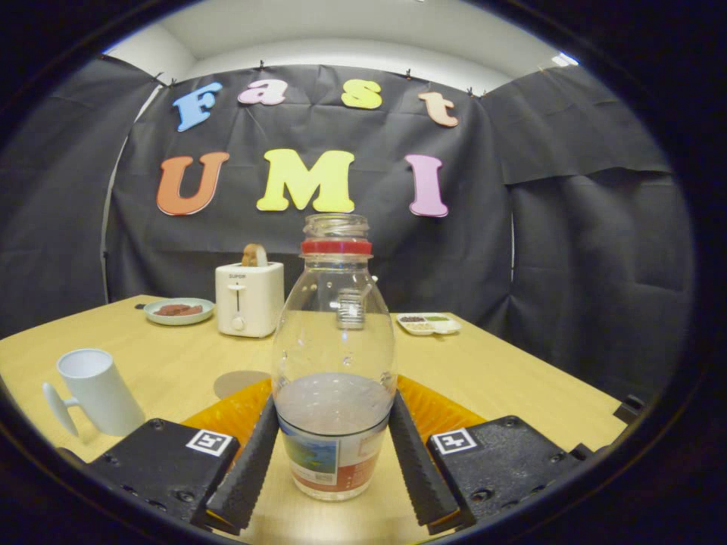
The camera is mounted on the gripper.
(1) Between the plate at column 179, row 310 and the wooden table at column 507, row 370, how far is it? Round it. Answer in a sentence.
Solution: It's about 78cm.
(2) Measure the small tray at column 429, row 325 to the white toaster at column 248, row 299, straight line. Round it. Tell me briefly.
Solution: Close to 43cm.
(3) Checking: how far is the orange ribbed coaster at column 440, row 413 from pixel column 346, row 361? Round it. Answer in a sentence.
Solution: My estimate is 6cm.
